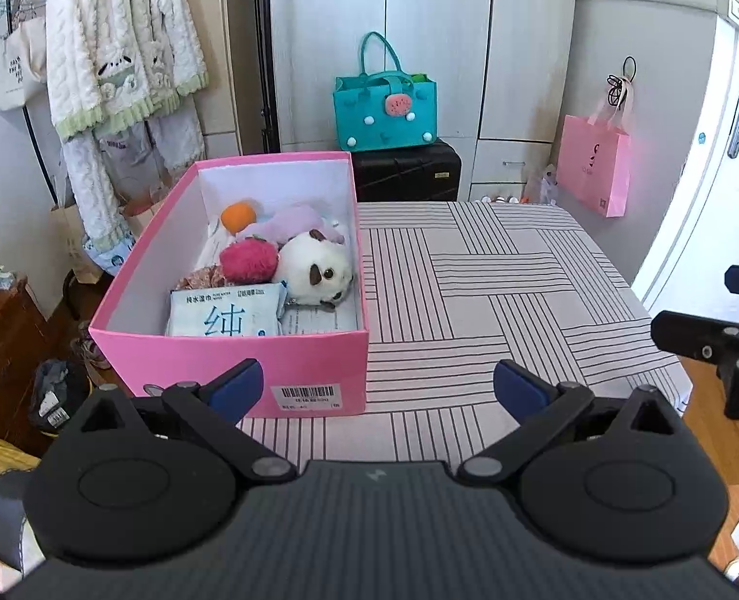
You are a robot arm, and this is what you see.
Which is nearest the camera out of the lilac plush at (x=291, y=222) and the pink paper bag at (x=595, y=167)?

lilac plush

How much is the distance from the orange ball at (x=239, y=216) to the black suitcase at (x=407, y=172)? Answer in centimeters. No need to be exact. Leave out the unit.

69

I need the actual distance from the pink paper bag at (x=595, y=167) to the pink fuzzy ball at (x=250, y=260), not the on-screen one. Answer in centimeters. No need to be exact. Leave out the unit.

104

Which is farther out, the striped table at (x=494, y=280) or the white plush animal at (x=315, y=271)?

striped table

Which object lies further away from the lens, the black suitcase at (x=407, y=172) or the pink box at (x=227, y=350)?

black suitcase

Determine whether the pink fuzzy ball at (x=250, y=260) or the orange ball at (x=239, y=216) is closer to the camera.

pink fuzzy ball

